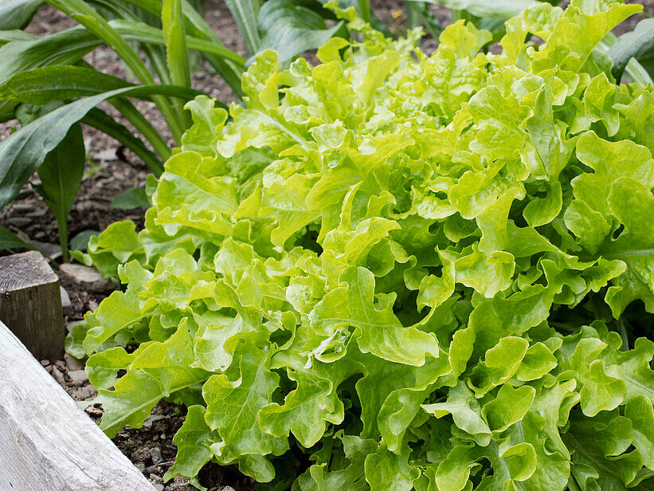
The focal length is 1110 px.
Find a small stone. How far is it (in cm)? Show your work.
Position in the image: (87, 277)
Edges: (60, 266), (113, 288)
Span in pixels = √((113 - 60)² + (288 - 266)²) = 57 px
Physical span ≈ 3.7 cm
Distance from the camera = focal length · physical span / span in pixels = 1110 · 3.7 / 57 = 72.1 cm
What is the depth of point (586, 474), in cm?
53.9
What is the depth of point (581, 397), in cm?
52.4
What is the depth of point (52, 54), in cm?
73.9
